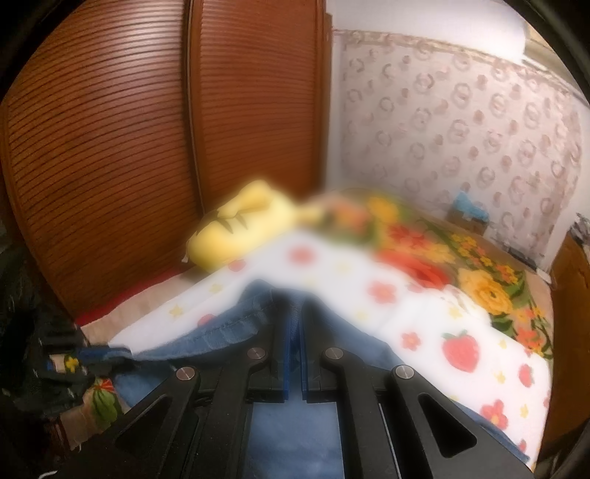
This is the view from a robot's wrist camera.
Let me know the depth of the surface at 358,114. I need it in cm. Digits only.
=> 153.6
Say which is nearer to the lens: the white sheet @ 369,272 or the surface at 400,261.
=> white sheet @ 369,272
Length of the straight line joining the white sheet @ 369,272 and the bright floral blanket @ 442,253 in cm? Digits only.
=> 61.4
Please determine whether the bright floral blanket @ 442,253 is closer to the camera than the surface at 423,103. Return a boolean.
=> True
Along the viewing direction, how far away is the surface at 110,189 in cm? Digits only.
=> 52.5
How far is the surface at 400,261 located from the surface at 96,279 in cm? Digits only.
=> 104.5
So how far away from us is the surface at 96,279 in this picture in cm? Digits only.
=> 56.9
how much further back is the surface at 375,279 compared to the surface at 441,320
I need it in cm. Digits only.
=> 6.9
